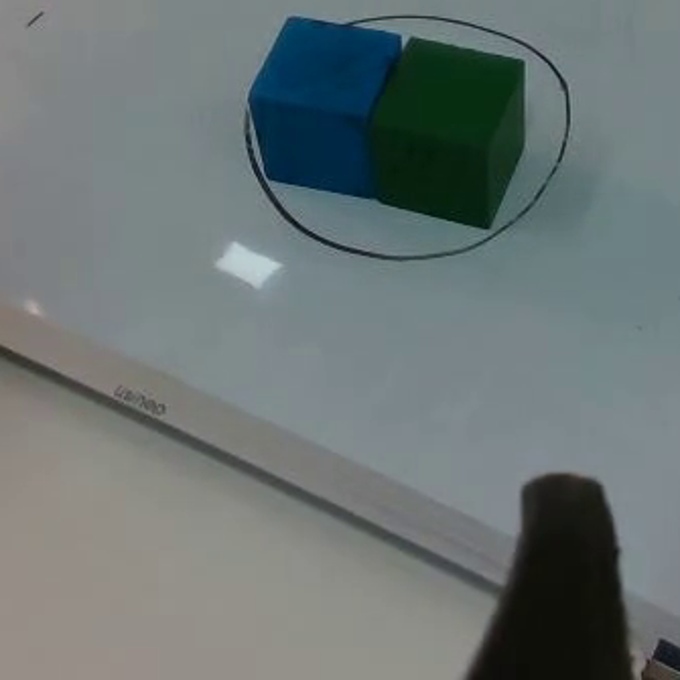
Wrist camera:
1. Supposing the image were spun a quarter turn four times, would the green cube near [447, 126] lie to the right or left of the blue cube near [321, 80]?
right
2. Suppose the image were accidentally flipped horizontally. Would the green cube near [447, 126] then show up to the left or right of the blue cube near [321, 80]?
left
